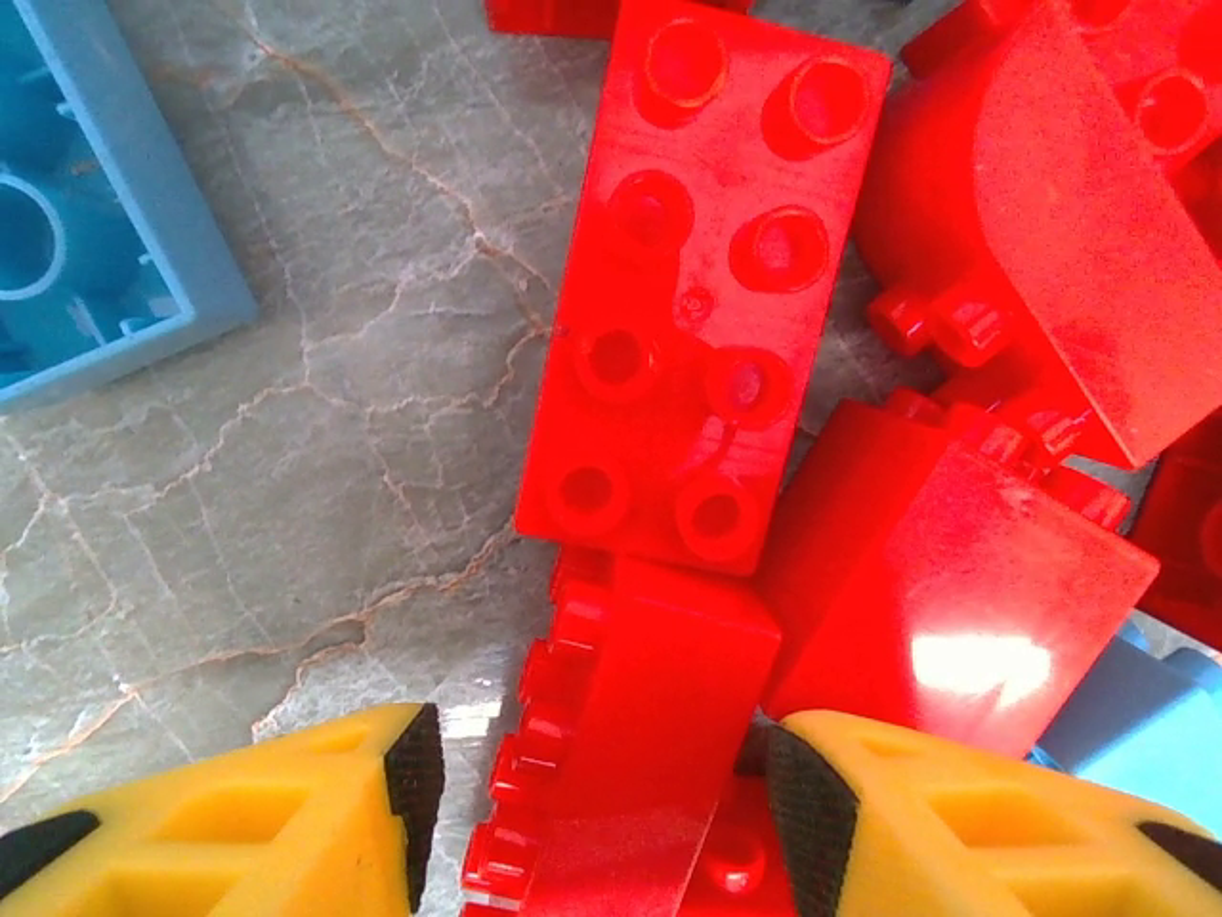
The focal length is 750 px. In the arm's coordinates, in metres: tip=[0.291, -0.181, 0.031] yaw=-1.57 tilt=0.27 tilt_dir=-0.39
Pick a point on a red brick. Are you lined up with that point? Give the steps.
Red brick: pixel (621, 765)
Where the gripper would land: (611, 738)
Gap right in the picture ≈ 0.000 m
Gap up in the picture ≈ -0.001 m
Picture right, in the arm's axes = (cos(yaw), sin(yaw)) = (cos(-1.57), sin(-1.57)) = (0.001, -1.000)
Picture up, in the arm's axes = (-sin(yaw), cos(yaw)) = (1.000, 0.001)
Move = gap right × picture right + gap up × picture up = 0.000 × (0.001, -1.000) + (-0.001) × (1.000, 0.001) = (-0.001, 0.000) m
New position = tip + move = (0.291, -0.181) + (-0.001, 0.000) = (0.290, -0.181) m
Length of the move = √((-0.001)² + 0.000²) = 0.001 m
Lined up (within 0.02 m)? 0.001 < 0.02, so yes
